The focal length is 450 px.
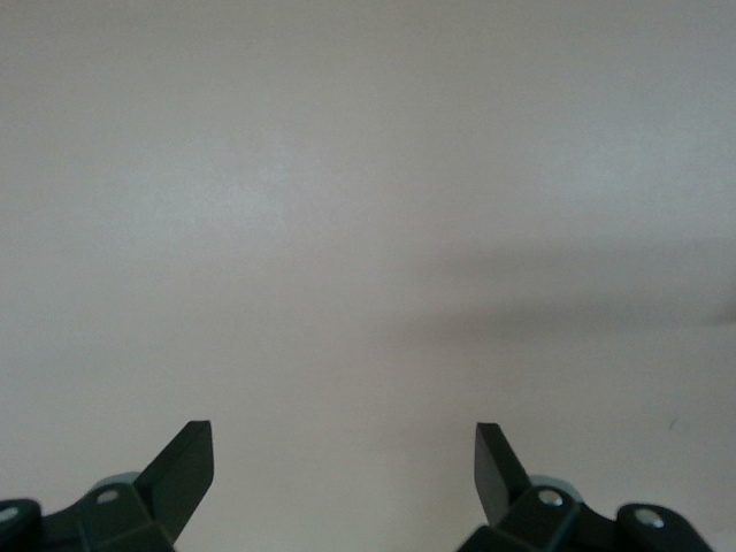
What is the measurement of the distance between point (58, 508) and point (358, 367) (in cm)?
51.5

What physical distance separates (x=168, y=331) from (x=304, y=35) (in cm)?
45.0

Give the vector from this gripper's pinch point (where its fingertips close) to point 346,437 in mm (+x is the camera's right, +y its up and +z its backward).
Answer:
(-27, -169, -493)

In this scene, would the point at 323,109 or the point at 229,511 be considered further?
the point at 229,511

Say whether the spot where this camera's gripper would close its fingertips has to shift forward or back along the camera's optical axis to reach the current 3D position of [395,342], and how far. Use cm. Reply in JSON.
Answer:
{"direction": "forward", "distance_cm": 47.2}

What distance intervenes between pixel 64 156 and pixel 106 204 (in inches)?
3.28

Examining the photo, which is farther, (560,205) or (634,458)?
(634,458)

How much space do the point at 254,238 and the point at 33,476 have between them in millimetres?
503

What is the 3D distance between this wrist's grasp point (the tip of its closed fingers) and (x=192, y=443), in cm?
5.5

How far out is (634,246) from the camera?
614mm

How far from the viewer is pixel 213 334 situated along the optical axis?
2.095 ft

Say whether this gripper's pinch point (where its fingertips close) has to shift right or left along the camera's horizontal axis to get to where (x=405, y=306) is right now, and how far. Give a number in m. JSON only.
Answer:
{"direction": "right", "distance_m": 0.058}

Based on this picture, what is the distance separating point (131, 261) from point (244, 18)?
363 millimetres

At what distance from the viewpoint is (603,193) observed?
605 millimetres

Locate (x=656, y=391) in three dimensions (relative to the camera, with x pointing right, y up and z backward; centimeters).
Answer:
(41.3, -16.0, -64.1)

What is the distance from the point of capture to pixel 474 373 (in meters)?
0.641

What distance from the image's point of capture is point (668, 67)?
58.1 centimetres

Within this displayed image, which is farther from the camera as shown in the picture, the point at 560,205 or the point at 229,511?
the point at 229,511

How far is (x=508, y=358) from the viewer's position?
25.09 inches

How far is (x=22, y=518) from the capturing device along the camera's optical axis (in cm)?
9.5

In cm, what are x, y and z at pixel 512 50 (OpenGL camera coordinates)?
(18.5, 30.3, -58.1)

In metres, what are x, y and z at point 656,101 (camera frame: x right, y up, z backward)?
(0.378, 0.238, -0.587)

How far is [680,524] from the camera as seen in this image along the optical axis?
0.096 m

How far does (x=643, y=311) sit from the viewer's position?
62.5cm

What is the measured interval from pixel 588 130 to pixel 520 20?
0.170m
